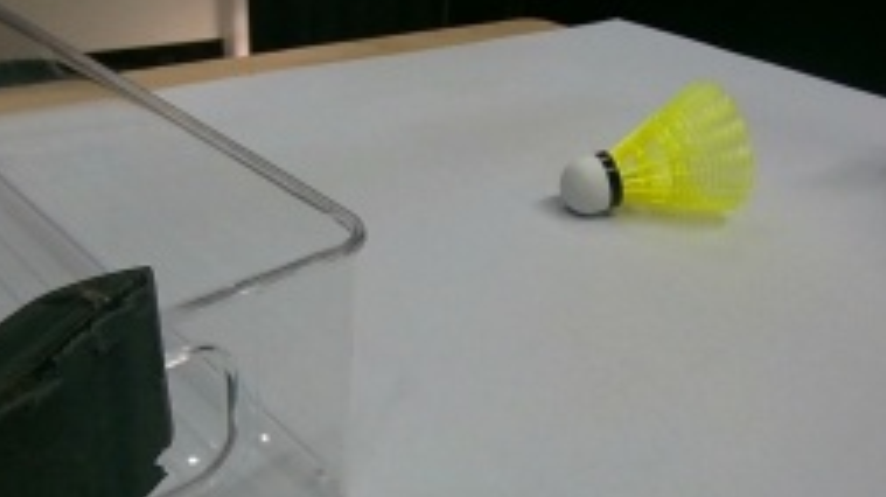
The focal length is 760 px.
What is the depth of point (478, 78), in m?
0.50
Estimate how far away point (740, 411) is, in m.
0.25
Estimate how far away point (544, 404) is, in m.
0.24
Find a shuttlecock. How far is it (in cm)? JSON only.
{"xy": [663, 159], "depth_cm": 34.6}
